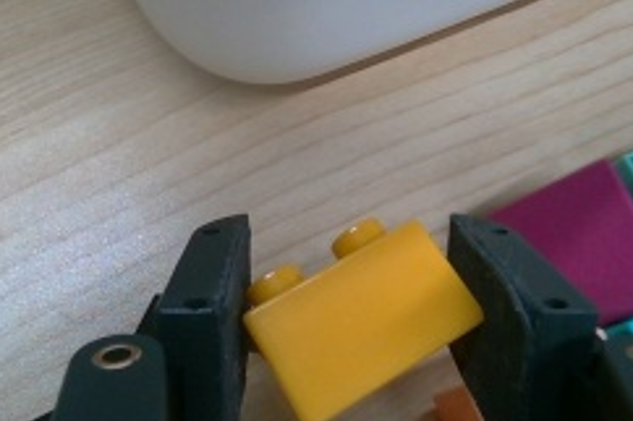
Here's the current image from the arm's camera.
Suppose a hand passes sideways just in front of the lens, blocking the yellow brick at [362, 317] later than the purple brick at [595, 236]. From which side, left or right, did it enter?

right

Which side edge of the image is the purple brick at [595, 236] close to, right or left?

right

